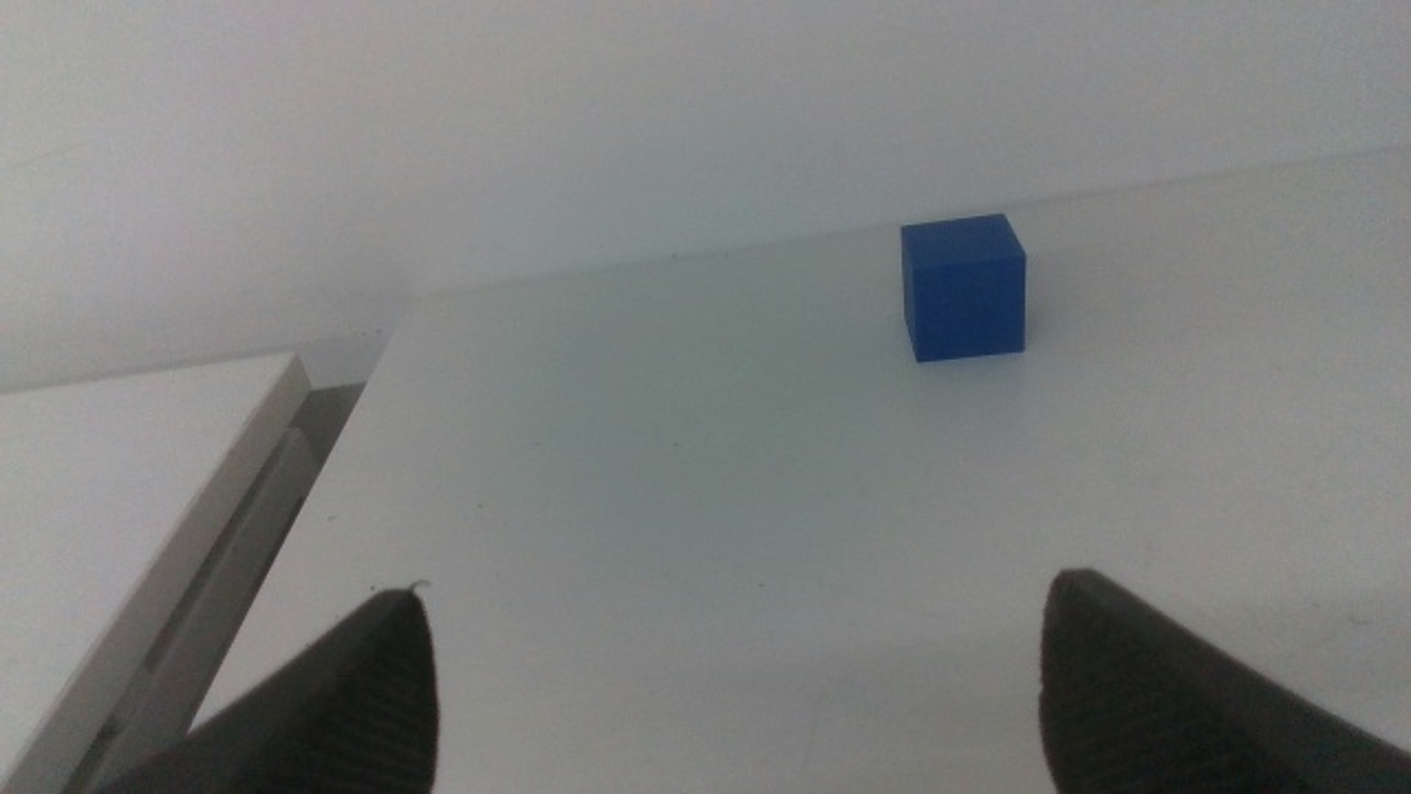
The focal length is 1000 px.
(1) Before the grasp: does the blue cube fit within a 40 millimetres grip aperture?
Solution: no
